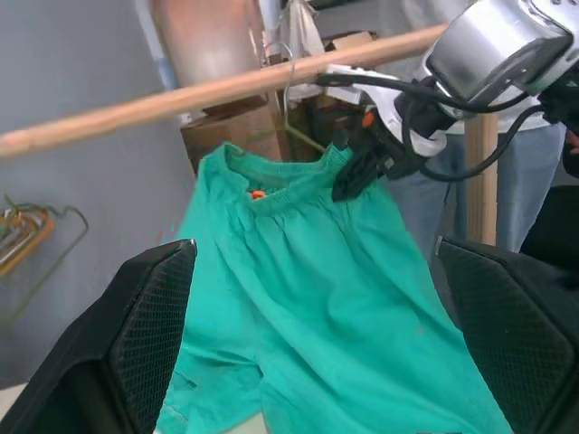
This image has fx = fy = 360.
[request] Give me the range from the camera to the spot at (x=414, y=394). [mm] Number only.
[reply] 328
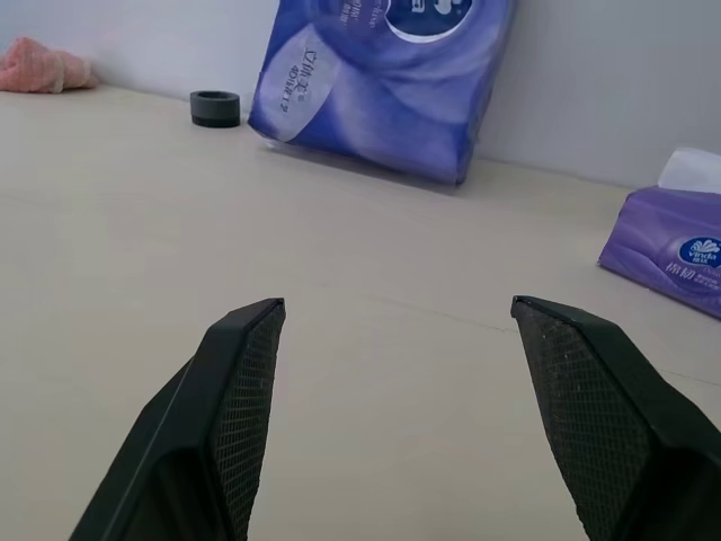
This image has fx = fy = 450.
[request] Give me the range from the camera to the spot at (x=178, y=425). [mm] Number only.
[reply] 61
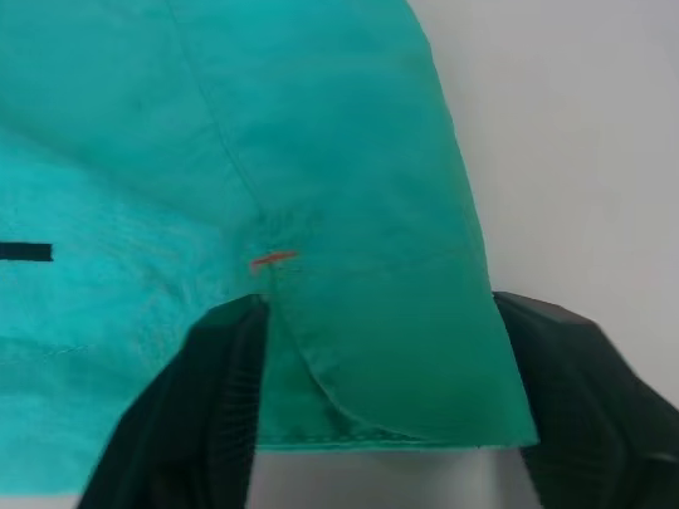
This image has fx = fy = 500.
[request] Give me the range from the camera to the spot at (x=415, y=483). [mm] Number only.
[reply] 88
